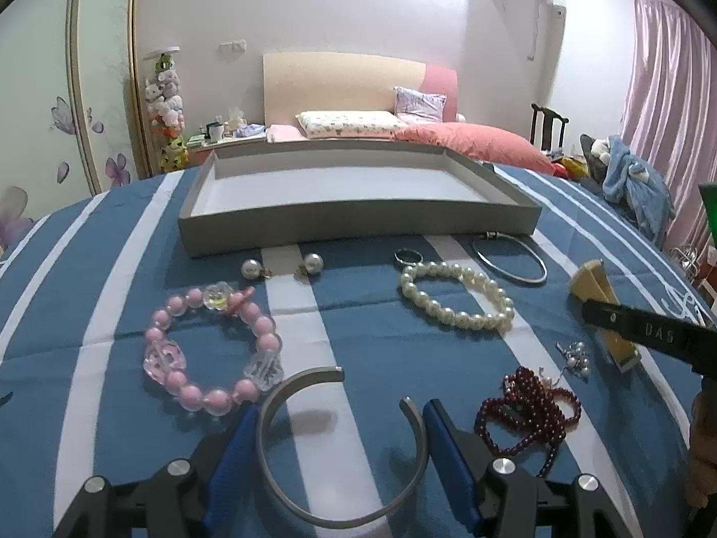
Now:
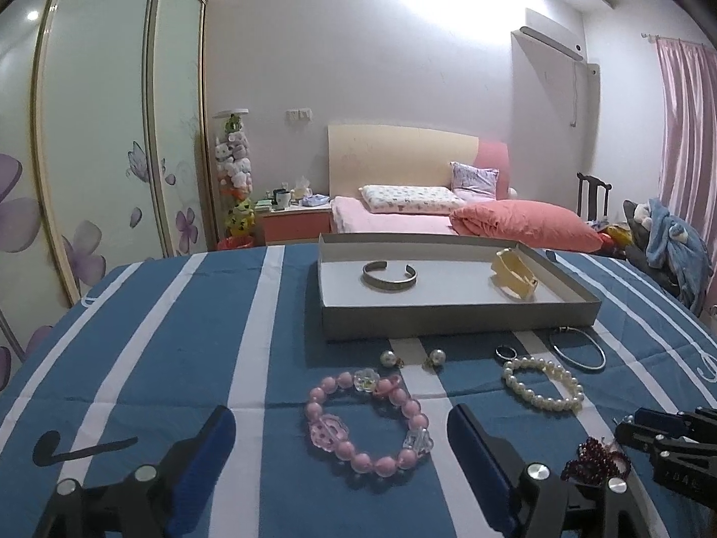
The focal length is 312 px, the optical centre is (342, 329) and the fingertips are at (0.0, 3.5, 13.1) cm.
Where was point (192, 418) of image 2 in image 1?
[53, 361]
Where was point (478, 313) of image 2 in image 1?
[375, 211]
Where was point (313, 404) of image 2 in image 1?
[153, 330]
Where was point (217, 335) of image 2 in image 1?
[91, 270]
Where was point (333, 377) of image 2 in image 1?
[180, 296]
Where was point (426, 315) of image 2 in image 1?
[307, 215]
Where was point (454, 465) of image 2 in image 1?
[314, 402]
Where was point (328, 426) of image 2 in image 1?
[163, 354]
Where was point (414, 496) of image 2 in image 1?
[251, 437]
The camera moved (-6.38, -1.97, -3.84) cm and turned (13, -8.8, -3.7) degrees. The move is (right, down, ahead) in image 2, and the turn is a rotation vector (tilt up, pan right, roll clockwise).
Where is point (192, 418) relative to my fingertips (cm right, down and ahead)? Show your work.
Match in image 1: (53, 361)
Lens distortion: too large to triangulate
Estimated depth ≈ 19.6 cm
Right of the camera ≈ -10.6 cm
Down from the camera ≈ 6.3 cm
Offset = (right, down, depth) - fingertips = (-10.6, 6.3, 19.6) - (0.0, 3.5, 13.1) = (-10.6, 2.8, 6.5) cm
Between the fingers? no
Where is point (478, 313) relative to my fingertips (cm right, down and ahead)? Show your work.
Match in image 1: (375, 211)
Lens distortion: too large to triangulate
Estimated depth ≈ 26.3 cm
Right of the camera ≈ 12.3 cm
Down from the camera ≈ -1.4 cm
Offset = (right, down, depth) - fingertips = (12.3, -1.4, 26.3) - (0.0, 3.5, 13.1) = (12.3, -4.9, 13.2) cm
Between the fingers? no
